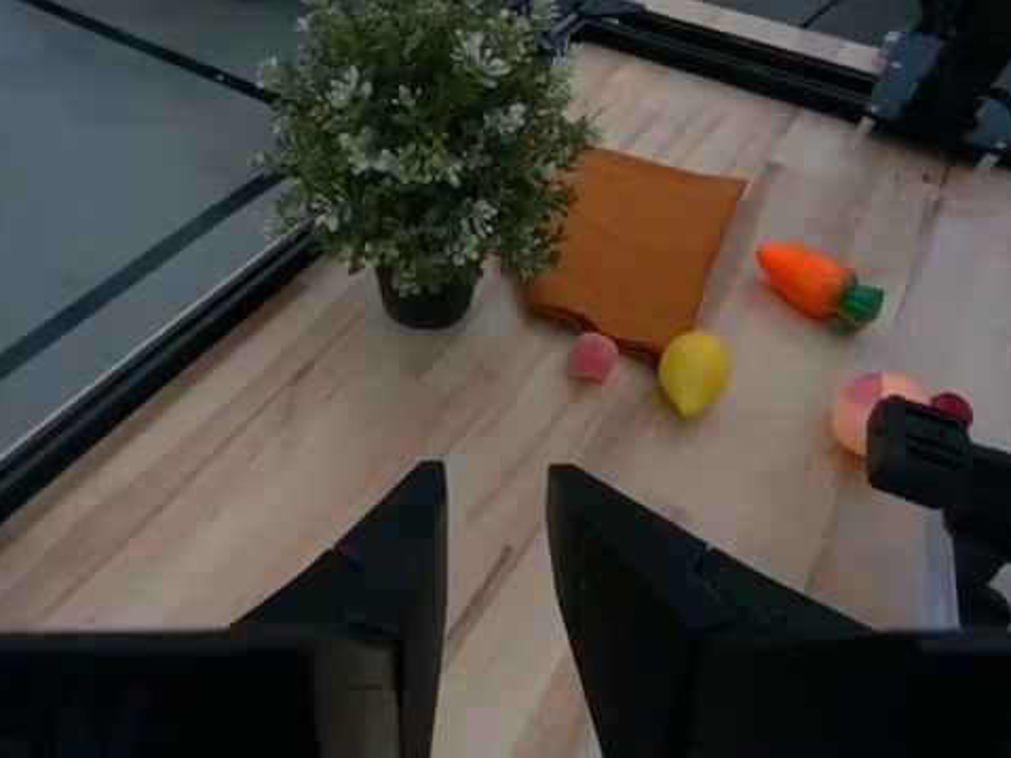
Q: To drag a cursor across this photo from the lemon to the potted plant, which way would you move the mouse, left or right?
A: left
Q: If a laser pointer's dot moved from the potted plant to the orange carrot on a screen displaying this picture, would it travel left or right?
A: right
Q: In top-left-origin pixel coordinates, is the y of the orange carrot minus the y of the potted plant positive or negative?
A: positive
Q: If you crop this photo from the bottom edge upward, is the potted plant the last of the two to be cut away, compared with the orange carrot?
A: yes
